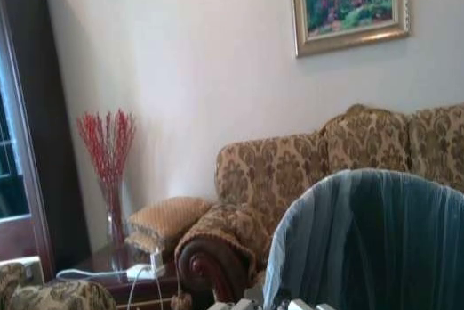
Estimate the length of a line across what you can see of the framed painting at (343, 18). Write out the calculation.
Physical size ≈ 79.8 cm
Edge pixels: (294, 20), (409, 16)
Apparent size = √((409 - 294)² + (20 - 16)²) = 115 px
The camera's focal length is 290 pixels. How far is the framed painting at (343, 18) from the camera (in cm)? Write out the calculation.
Distance = focal length × physical size / apparent size = 290 × 79.8 / 115 = 201.2 cm
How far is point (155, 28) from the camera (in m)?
2.14
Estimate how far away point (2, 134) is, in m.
1.90
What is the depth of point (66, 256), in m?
2.06
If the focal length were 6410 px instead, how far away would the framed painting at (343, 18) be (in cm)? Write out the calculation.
Distance = focal length × physical size / apparent size = 6410 × 79.8 / 115 = 4448.0 cm
